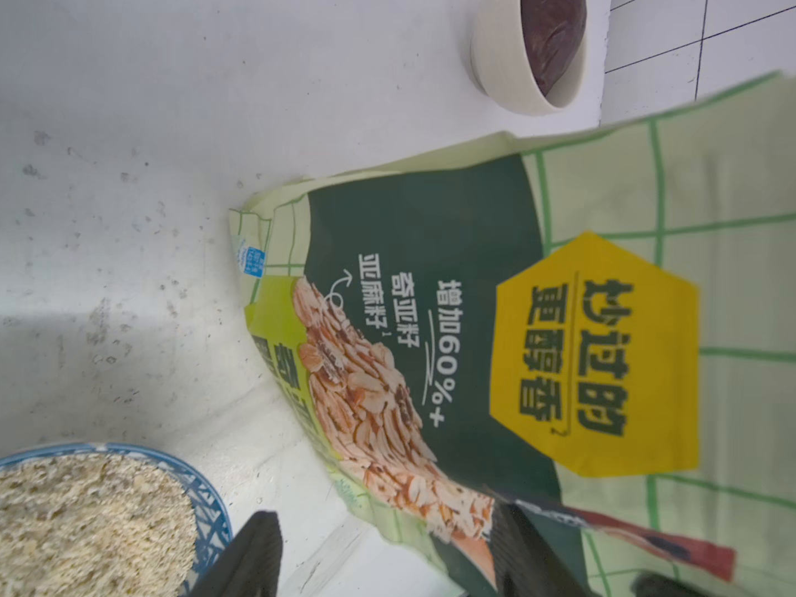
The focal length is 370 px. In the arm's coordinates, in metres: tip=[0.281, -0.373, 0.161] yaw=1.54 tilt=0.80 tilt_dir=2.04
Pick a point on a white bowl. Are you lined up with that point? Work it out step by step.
White bowl: pixel (499, 54)
Going straight down, the gripper lands at: (194, 389)
Gap right in the image ≈ 0.205 m
Gap up in the image ≈ 0.203 m
Image right, in the arm's axes = (cos(yaw), sin(yaw)) = (cos(1.54), sin(1.54)) = (0.031, 1.000)
Image up, in the arm's axes = (-sin(yaw), cos(yaw)) = (-1.000, 0.031)
Move = gap right × image right + gap up × image up = 0.205 × (0.031, 1.000) + 0.203 × (-1.000, 0.031) = (-0.197, 0.211) m
Goal = tip + move = (0.281, -0.373) + (-0.197, 0.211) = (0.084, -0.162) m
Distance to move = √((-0.197)² + 0.211²) = 0.289 m
Lined up (within 0.02 m)? 0.289 ≥ 0.02, so no
